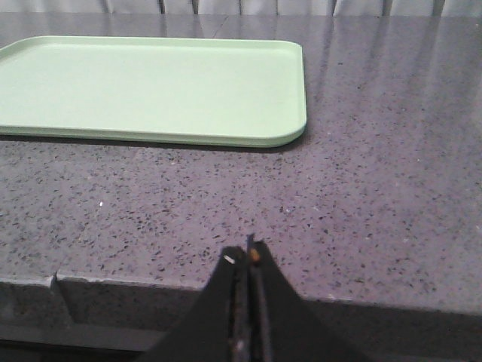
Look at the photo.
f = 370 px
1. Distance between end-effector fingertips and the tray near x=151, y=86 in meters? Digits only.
0.309
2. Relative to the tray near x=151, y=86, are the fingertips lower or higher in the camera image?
lower
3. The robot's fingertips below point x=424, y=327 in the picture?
no
